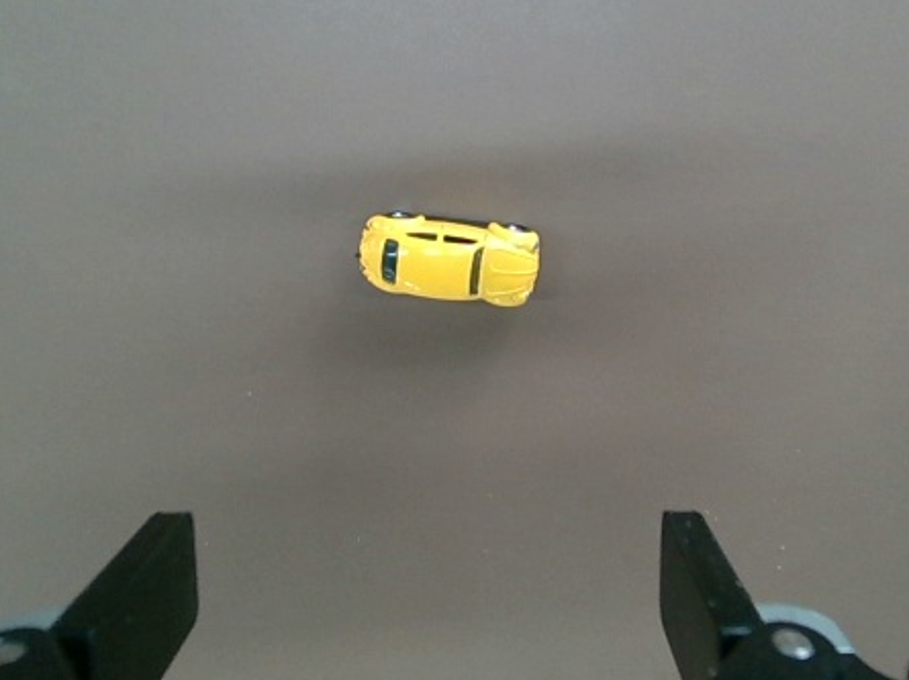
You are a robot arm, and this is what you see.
If you measured the yellow beetle car with a tape, what would you get along its longest side? A rough figure will do.
104 millimetres.
Width of the yellow beetle car greater than 59 millimetres?
No.
